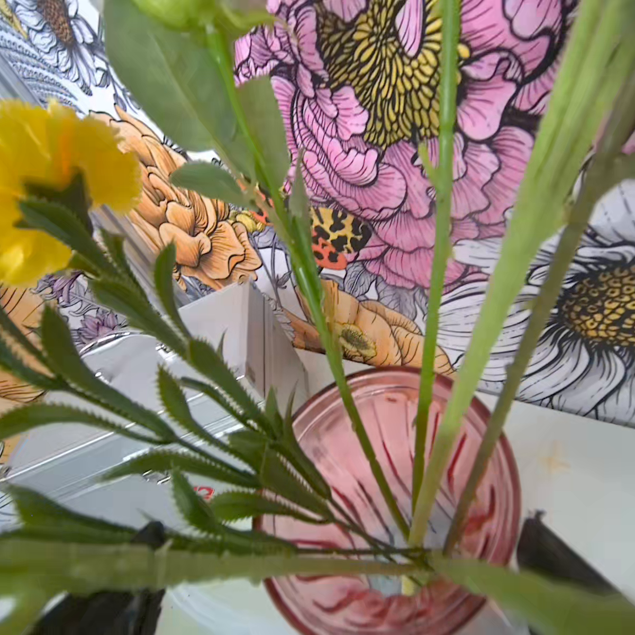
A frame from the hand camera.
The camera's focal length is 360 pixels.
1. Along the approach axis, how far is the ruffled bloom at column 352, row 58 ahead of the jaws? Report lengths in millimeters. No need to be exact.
213 millimetres.
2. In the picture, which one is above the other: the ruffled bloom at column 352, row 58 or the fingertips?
The ruffled bloom at column 352, row 58.
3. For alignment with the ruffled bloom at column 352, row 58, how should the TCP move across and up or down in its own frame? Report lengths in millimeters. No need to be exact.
Right by 5 millimetres / up by 132 millimetres.
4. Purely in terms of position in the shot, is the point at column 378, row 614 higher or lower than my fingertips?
Lower.
